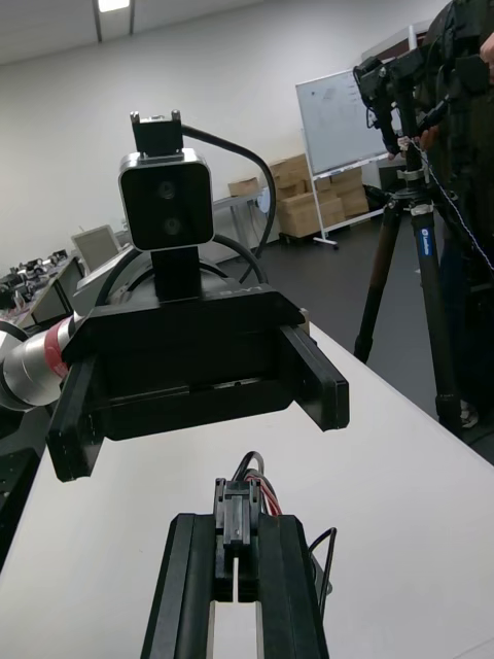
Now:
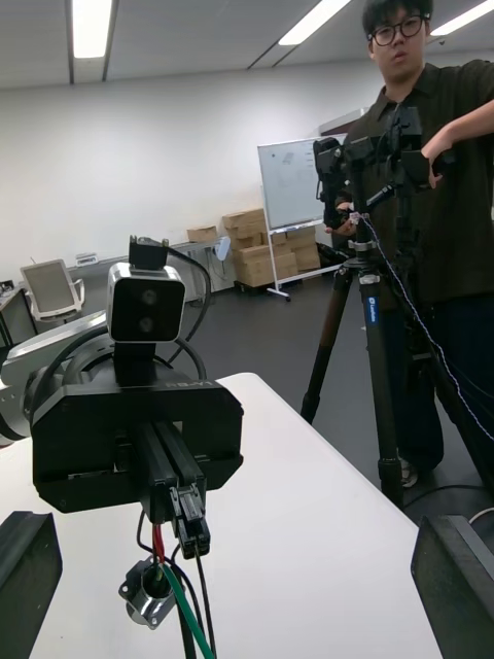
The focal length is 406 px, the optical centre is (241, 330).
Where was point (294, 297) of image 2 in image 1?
[342, 244]
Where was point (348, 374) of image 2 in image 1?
[402, 319]
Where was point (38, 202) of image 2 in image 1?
[81, 170]
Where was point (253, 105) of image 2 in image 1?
[288, 39]
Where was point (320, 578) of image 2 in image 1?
[378, 501]
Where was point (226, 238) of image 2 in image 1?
[268, 188]
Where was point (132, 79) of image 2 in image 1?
[159, 28]
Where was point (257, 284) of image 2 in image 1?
[303, 234]
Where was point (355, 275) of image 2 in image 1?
[406, 207]
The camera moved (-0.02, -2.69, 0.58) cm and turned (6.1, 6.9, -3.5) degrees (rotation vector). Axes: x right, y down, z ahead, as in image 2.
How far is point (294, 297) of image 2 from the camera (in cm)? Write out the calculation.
Match in image 1: (342, 244)
Lens distortion: small
With the camera's turn undone = (342, 244) rotated by (-6.1, -6.9, 3.5) degrees = (294, 294)
Shift in y = 294 - 297 = -3 px, too small to triangulate
Estimated depth ≈ 477.2 cm
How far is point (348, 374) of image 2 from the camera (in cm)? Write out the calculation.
Match in image 1: (402, 319)
Lens distortion: small
With the camera's turn undone = (402, 319) rotated by (-6.1, -6.9, 3.5) degrees = (347, 370)
Shift in y = 370 - 374 = -4 px, too small to triangulate
Estimated depth ≈ 275.3 cm
